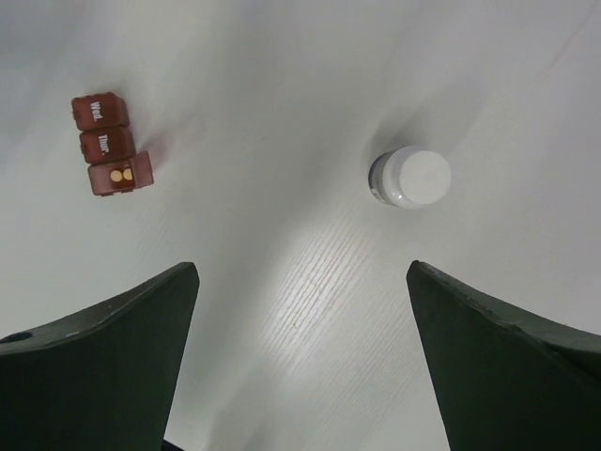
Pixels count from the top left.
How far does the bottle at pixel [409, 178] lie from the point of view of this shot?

0.264 m

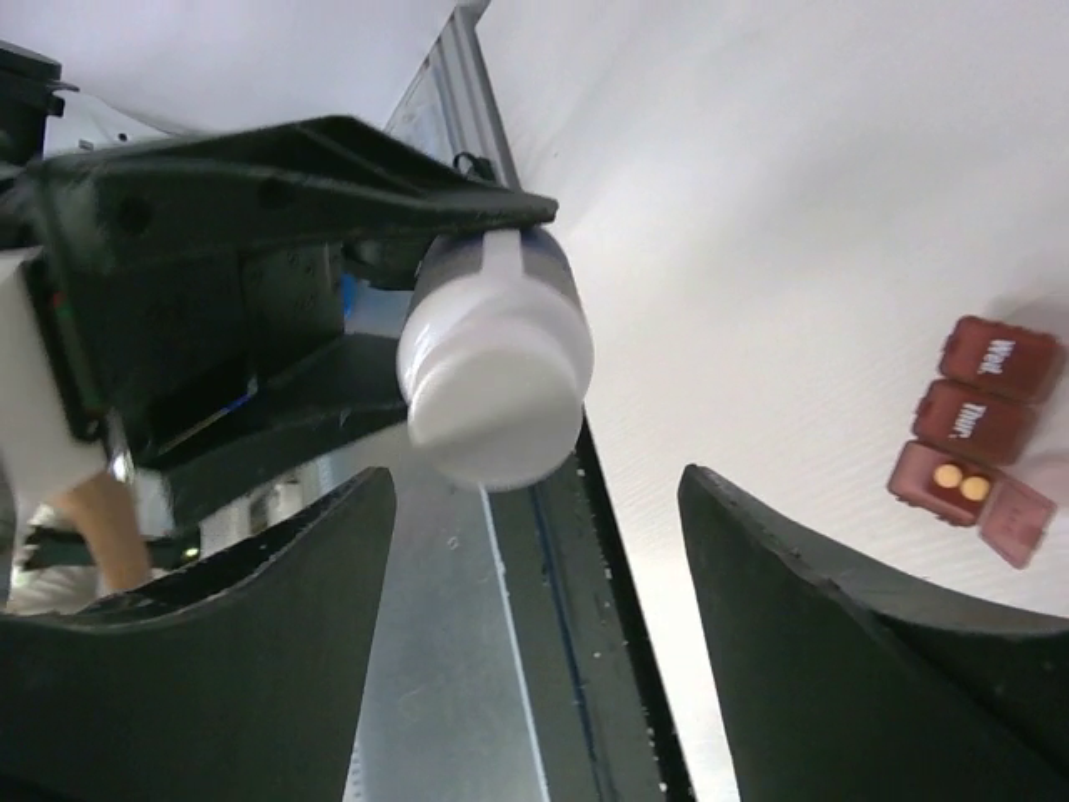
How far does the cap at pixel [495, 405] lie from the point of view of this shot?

0.144 m

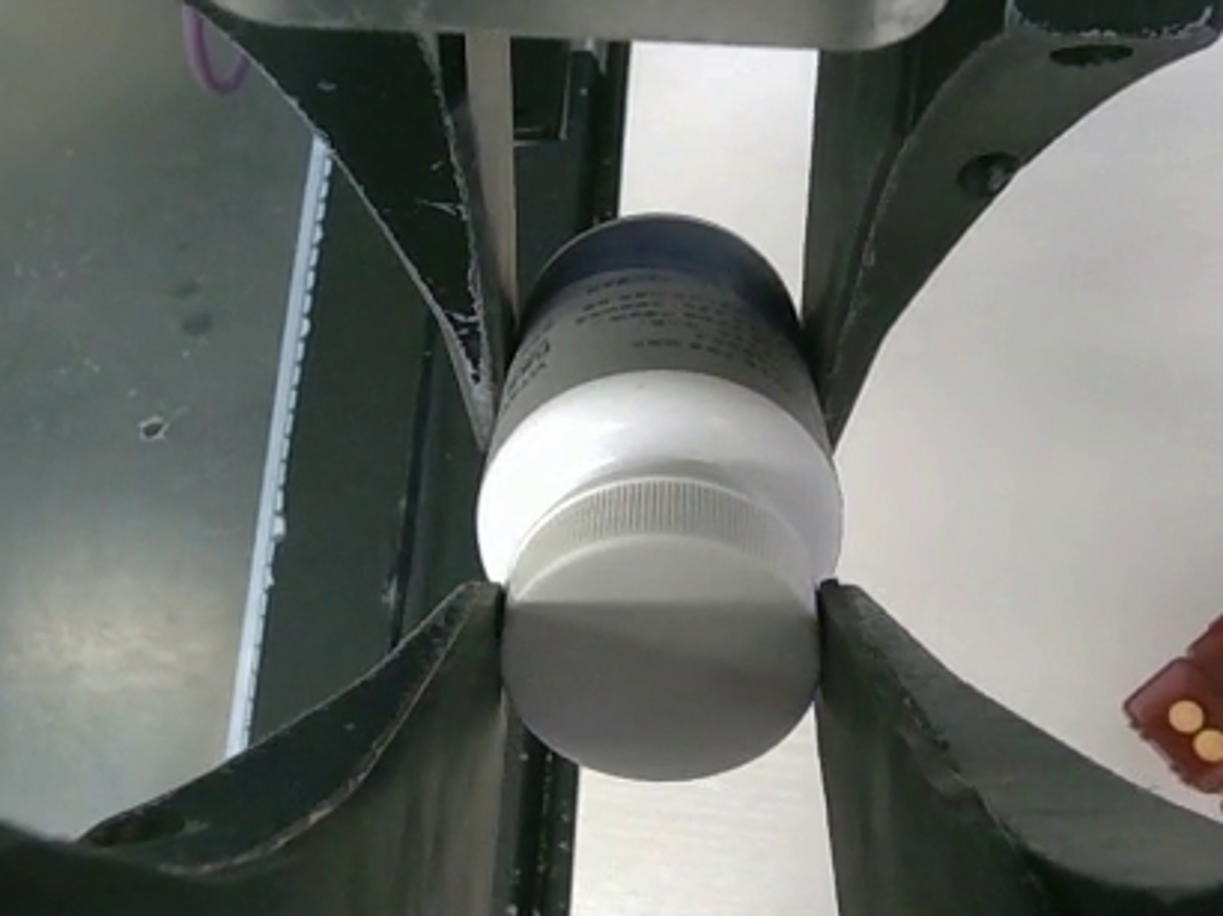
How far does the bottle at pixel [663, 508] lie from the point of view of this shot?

0.138 m

